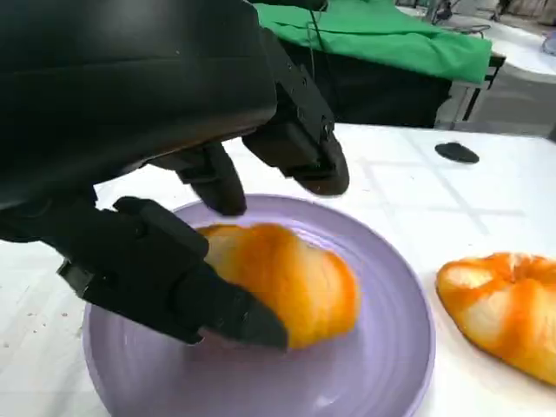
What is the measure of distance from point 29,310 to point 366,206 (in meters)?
0.279

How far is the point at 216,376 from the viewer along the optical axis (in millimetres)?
182

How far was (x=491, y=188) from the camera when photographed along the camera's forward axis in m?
0.393

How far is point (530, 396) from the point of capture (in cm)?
19.3

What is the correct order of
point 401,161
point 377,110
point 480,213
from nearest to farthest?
point 480,213
point 401,161
point 377,110

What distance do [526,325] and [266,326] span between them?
0.163 m

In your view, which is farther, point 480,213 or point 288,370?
point 480,213

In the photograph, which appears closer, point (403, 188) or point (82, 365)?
point (82, 365)

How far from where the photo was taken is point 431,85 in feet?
2.188

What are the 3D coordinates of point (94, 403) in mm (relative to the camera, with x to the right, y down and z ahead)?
(-94, 97, 169)

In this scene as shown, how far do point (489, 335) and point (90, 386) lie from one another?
22.7 centimetres

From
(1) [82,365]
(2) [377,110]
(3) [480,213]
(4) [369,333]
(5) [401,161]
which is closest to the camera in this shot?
(1) [82,365]

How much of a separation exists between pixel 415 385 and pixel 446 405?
1.26 inches

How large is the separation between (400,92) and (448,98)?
0.330 feet

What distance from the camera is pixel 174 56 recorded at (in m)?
0.065

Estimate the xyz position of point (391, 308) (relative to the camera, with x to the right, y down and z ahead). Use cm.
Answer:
(7.1, 6.5, 22.2)

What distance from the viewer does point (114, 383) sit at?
0.524ft

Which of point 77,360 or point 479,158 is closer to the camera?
point 77,360

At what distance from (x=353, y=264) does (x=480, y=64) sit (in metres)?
0.577

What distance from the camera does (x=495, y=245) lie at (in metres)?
0.307

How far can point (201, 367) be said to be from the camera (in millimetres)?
185

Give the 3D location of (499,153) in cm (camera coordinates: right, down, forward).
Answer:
(30.7, -8.1, 48.1)

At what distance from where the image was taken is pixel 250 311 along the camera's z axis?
0.388ft
